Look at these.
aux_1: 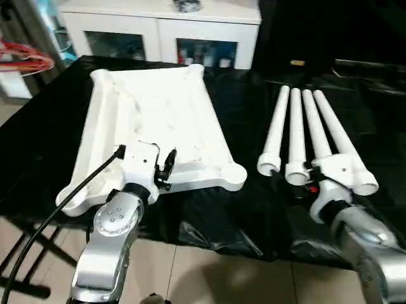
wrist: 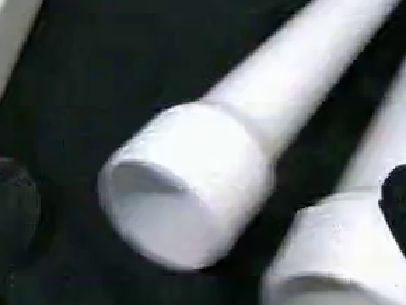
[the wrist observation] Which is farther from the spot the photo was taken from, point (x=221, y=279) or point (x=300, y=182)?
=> Point (x=300, y=182)
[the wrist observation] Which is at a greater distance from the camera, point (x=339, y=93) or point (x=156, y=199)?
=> Point (x=339, y=93)
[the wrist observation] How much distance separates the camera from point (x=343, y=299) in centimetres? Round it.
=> 17 cm
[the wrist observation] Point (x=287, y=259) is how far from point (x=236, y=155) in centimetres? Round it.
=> 4 cm
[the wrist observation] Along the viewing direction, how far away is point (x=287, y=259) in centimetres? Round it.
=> 16 cm
